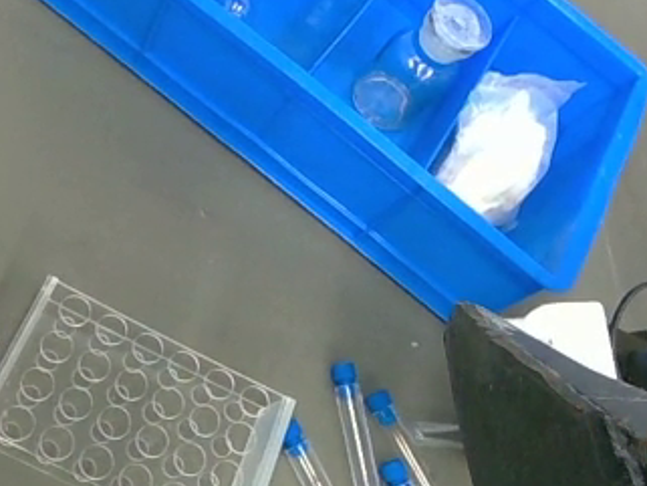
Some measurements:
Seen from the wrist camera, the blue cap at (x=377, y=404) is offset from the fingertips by 87 millimetres right.
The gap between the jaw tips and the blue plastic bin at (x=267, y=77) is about 278 millimetres.
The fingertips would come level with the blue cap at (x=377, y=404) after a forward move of 119 millimetres.
